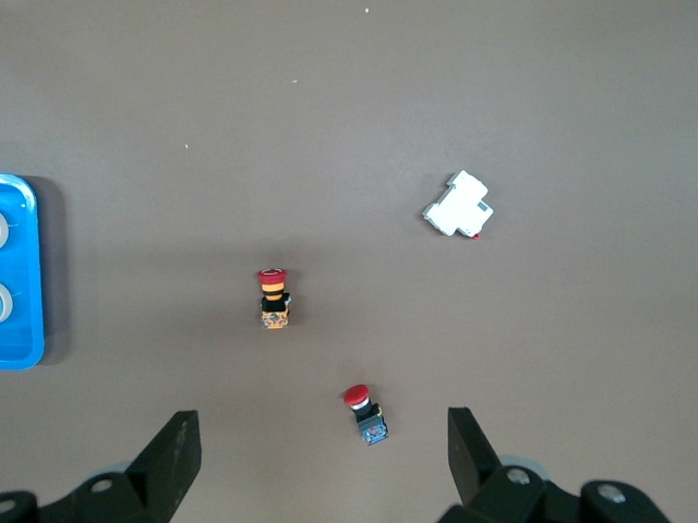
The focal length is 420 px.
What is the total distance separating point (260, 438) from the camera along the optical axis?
24.35 inches

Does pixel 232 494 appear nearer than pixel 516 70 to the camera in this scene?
No

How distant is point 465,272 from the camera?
1.917 feet

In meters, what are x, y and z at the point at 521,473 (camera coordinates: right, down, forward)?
(0.042, 0.052, 0.104)

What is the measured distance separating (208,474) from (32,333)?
31.6 centimetres

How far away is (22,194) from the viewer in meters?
0.561

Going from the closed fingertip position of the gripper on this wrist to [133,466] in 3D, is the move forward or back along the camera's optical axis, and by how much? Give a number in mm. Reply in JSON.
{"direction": "back", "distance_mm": 48}

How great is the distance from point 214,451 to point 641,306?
65.2 centimetres

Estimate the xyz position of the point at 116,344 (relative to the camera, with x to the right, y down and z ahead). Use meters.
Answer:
(-0.335, 0.116, 0.596)

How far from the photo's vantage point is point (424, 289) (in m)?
0.587

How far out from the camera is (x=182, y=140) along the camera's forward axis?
21.91 inches

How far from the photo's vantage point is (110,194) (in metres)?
0.566

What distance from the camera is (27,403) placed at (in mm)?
608

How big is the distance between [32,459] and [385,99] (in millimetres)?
727

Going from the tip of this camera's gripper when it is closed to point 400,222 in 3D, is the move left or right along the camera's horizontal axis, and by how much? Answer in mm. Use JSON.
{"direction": "right", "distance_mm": 78}

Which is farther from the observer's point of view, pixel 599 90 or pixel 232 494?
pixel 232 494

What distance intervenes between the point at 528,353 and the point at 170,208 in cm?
53.9

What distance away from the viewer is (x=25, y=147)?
1.823 ft

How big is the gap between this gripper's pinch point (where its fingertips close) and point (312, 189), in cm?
43.6

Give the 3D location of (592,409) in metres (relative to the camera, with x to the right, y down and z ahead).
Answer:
(0.354, 0.215, 0.614)

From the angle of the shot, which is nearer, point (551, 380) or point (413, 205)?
point (413, 205)

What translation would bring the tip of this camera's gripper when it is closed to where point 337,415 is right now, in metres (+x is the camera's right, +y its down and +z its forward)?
(-0.010, 0.163, 0.450)

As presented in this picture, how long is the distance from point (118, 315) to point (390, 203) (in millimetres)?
412

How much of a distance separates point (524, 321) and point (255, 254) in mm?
387

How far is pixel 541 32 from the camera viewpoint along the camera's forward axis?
539 mm
